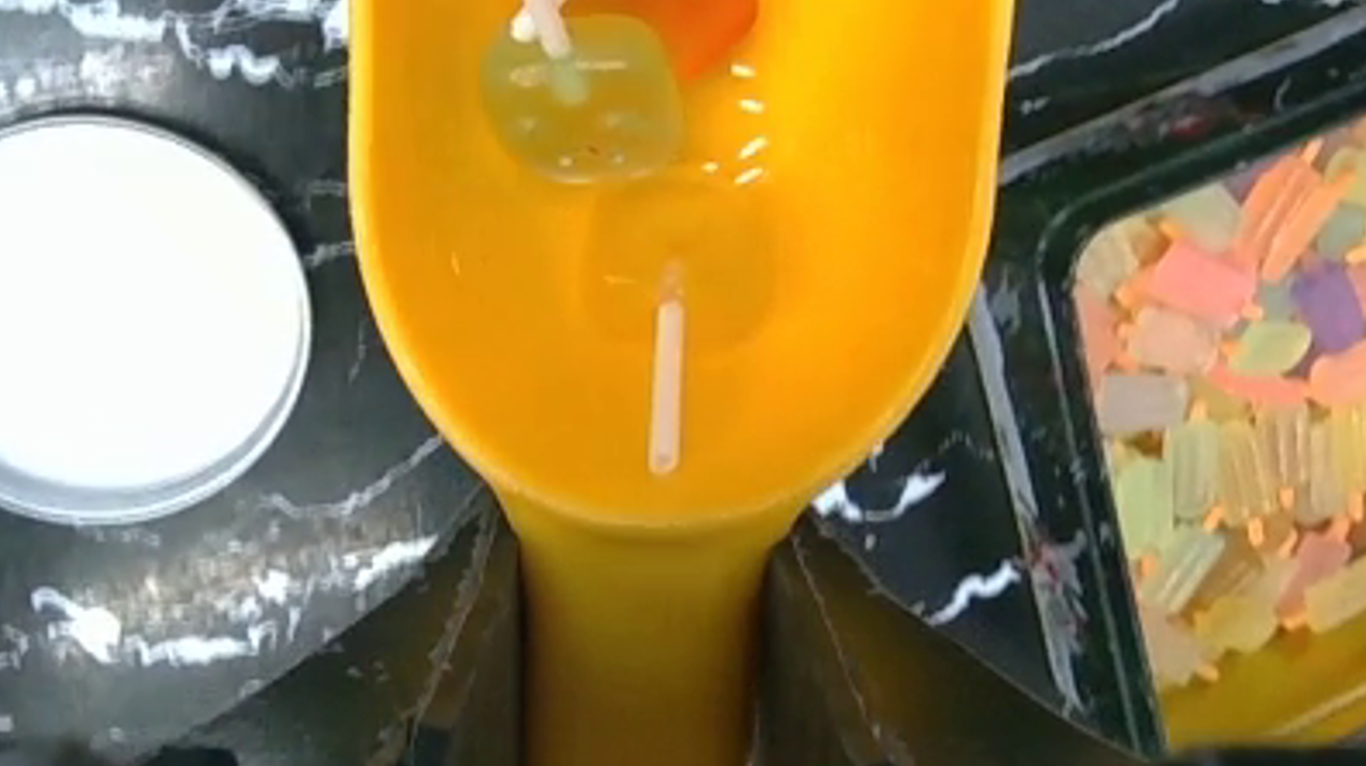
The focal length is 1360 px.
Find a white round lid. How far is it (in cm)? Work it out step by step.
Position in the image: (87, 295)
Edges: (87, 119), (87, 519)
Size in pixels = 519 - 119 = 400 px
Physical size ≈ 8.8 cm
Distance from the camera = focal length · physical size / size in pixels = 1360 · 8.8 / 400 = 29.9 cm
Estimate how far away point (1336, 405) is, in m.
0.374
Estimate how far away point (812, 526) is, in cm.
12.6
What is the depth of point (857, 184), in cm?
12.2
